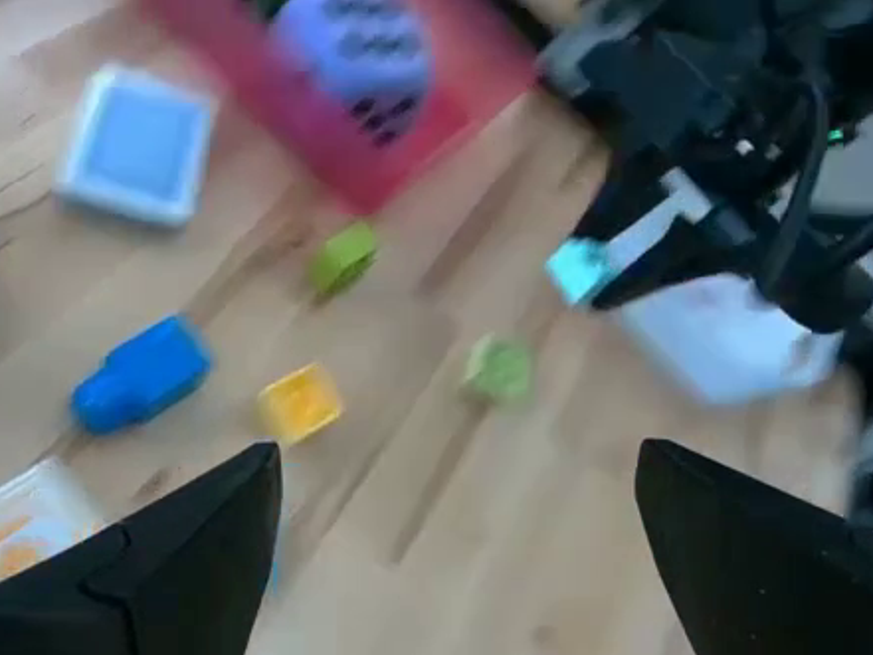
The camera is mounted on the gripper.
Suppose a caption reads 'the green die at (345,258) appears on the right side of the small light-blue block at (579,268)'. Is the caption in error?
Answer: yes
Suppose the wrist-camera picture is spun 180 degrees. Of the green die at (345,258) or the blue block at (155,369), which ends up closer to the image's top?
Answer: the blue block
I want to add a text label beside the small light-blue block at (579,268) on its side facing the gripper. Should it go to the right or left of the small light-blue block at (579,268)?
Answer: left
To keep a tool well away from the green die at (345,258), on which side of the blue block at (155,369) should it wait, left or right in the image?
Answer: left
